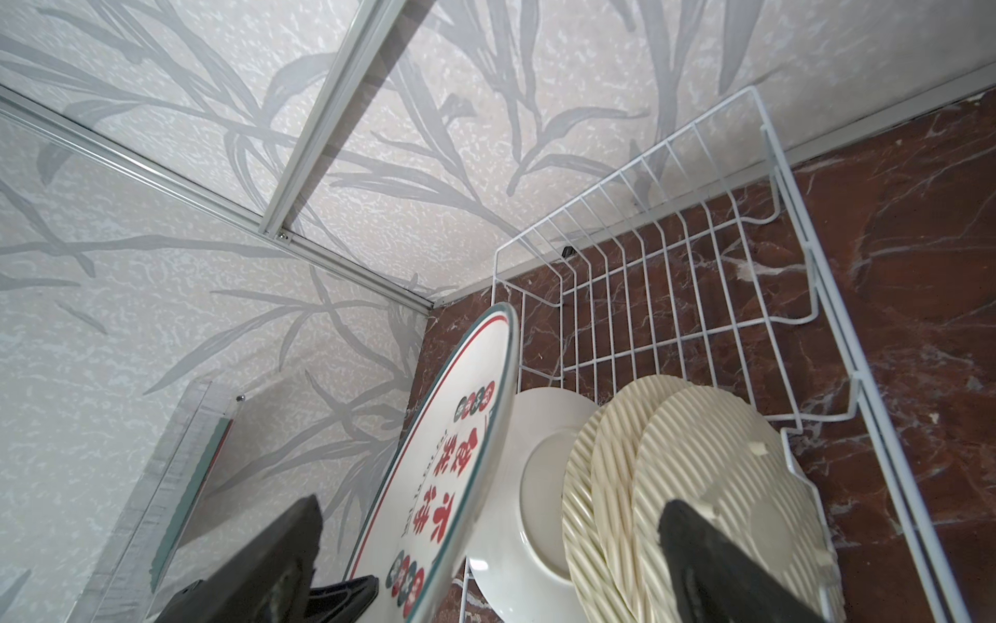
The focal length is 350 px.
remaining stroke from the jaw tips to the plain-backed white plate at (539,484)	153 millimeters
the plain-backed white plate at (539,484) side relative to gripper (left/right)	right
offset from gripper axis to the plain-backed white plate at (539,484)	right 45 millimeters / down 178 millimeters
